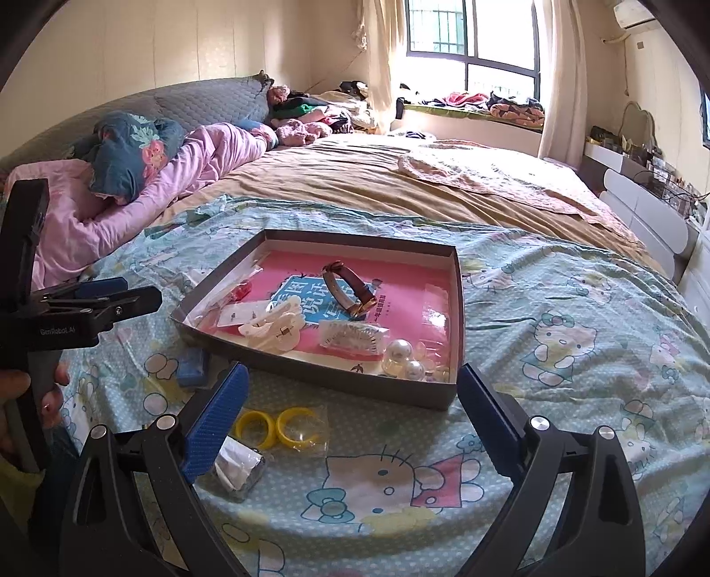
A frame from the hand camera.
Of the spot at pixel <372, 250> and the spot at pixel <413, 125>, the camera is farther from the spot at pixel <413, 125>.
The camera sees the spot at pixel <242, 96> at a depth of 5.0 feet.
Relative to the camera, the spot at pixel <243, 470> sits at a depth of 0.5 feet.
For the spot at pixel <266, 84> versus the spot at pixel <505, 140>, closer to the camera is the spot at pixel <266, 84>.
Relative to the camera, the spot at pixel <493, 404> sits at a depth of 0.3 feet.
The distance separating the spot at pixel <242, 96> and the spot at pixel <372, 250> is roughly 6.6 feet.
